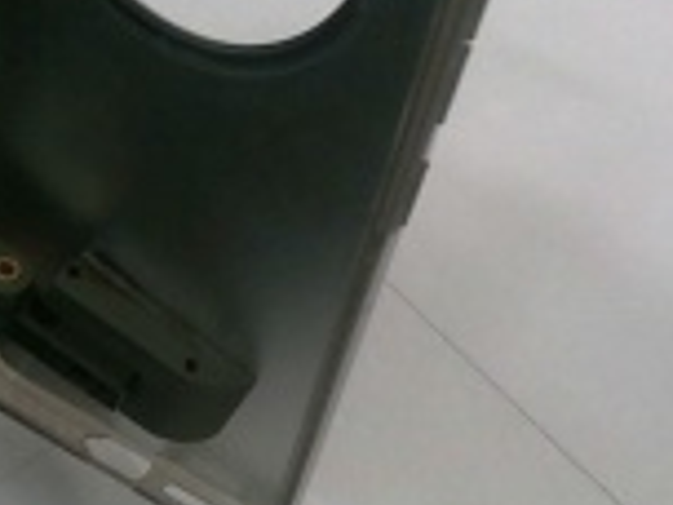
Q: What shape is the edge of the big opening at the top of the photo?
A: The visible part of its edge is a smooth, round curve.
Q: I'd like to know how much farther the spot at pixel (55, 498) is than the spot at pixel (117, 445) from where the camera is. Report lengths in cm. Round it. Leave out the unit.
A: 7
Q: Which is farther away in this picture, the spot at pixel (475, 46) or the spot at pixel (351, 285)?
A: spot at pixel (475, 46)
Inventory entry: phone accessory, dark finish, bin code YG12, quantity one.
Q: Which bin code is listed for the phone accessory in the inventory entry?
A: Bin code YG12
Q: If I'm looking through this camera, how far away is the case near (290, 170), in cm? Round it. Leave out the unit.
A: 14
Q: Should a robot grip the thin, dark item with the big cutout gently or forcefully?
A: Gently
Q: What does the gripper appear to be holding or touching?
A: A dark phone case
